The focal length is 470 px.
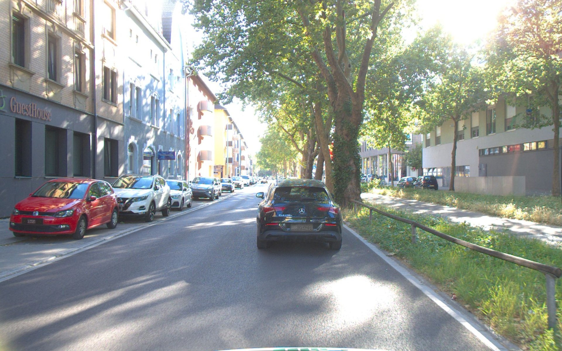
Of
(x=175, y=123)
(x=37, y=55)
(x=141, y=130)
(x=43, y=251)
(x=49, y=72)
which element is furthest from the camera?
(x=175, y=123)

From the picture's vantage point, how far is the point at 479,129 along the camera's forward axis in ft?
160

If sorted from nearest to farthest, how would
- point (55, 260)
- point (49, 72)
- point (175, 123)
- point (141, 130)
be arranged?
point (55, 260)
point (49, 72)
point (141, 130)
point (175, 123)

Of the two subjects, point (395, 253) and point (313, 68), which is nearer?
point (395, 253)

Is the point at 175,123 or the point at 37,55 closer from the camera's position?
the point at 37,55

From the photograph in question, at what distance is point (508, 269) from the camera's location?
7.00m

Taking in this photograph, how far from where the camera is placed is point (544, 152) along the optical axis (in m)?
37.0

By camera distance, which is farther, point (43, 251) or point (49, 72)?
point (49, 72)

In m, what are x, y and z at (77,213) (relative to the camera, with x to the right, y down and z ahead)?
(-5.17, 0.97, 11.75)

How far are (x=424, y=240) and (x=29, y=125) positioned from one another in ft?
49.2

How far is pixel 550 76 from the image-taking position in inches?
949

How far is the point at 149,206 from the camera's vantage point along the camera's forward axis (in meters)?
16.4

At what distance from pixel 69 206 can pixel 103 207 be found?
5.44 ft

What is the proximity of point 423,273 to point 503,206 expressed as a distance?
9432mm

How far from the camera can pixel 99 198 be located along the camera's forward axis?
13088 millimetres

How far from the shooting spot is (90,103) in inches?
912

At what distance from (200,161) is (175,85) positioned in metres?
14.2

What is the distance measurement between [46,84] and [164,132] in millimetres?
18989

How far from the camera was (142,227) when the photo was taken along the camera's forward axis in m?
15.1

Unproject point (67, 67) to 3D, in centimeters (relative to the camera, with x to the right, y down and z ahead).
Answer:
(-953, -437, 2068)

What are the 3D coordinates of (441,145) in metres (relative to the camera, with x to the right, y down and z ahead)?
(19.78, -3.27, 59.92)

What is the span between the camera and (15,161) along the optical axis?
1644 cm

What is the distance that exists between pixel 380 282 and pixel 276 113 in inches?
1885
